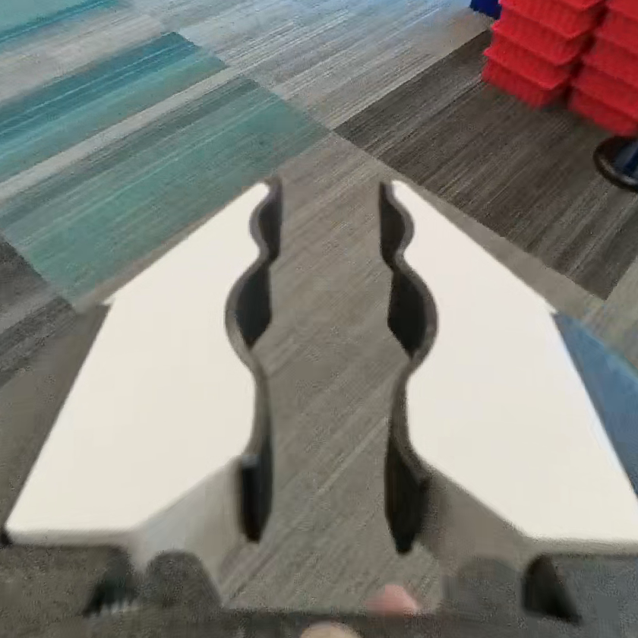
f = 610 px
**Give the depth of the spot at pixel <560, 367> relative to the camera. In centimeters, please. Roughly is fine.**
8

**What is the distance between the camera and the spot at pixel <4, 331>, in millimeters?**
1381

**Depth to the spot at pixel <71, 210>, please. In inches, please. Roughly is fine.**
62

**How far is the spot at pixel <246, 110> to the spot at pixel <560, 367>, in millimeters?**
1918

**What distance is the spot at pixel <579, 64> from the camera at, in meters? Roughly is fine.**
1.88

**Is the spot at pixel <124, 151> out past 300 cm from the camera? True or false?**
false

